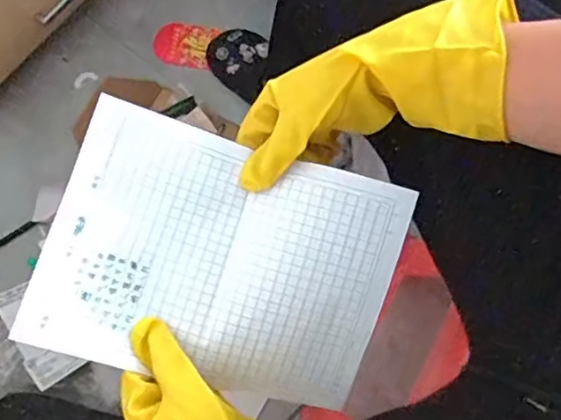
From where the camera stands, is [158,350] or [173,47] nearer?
[158,350]

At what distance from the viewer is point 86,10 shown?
0.977 metres

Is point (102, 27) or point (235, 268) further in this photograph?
point (102, 27)

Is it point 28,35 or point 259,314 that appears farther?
point 28,35

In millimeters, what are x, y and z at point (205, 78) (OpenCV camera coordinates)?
(-130, -229, 998)

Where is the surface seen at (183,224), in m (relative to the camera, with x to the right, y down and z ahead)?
(-0.076, 0.011, 0.452)

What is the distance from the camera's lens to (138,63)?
100.9 centimetres

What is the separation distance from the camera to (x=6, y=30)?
0.862 meters

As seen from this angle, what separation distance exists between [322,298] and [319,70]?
17.4cm

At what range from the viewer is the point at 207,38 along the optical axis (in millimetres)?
1019

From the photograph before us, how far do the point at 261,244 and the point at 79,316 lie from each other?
143 millimetres

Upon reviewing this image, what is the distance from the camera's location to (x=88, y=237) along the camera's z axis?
0.434 m

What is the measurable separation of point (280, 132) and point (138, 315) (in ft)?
0.576

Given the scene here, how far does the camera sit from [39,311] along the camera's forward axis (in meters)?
0.406

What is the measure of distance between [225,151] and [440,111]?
16.6cm

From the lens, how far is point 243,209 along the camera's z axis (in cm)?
45.9

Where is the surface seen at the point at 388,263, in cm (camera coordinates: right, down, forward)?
(8.4, 4.2, 45.5)

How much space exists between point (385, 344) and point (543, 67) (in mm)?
630

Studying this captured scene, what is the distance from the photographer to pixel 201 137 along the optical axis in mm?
451

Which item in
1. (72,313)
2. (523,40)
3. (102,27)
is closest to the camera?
(523,40)

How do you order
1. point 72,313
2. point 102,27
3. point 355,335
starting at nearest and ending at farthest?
point 72,313, point 355,335, point 102,27

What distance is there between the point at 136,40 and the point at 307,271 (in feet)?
2.341

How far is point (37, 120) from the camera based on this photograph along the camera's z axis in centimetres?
99.1
